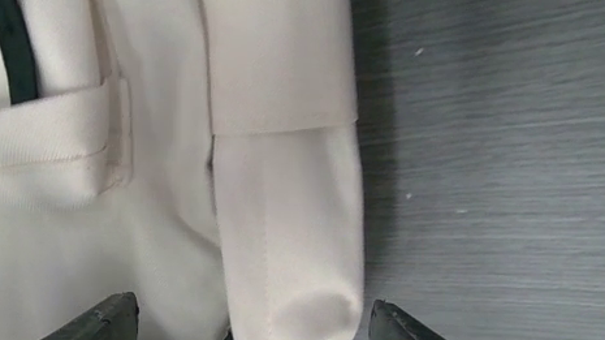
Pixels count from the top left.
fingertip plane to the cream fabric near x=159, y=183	6.6 cm
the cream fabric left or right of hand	Left
